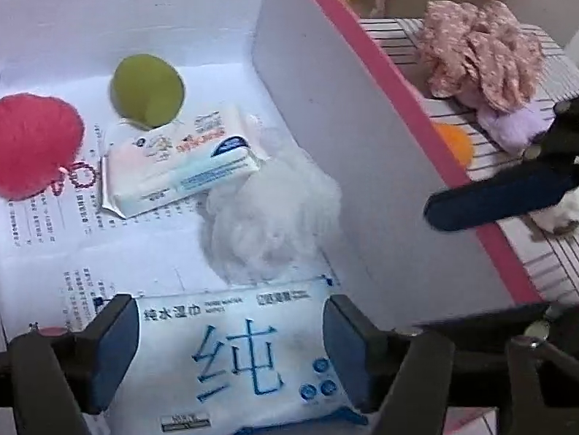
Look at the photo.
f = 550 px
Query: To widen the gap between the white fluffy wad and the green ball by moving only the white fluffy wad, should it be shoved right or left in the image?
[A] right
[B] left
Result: [A]
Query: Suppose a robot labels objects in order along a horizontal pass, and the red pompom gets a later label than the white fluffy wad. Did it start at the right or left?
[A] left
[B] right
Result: [B]
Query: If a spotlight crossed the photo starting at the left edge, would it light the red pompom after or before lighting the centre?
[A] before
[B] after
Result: [A]
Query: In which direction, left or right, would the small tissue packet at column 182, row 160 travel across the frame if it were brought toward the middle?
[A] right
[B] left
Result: [A]
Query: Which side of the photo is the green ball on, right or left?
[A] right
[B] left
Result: [B]
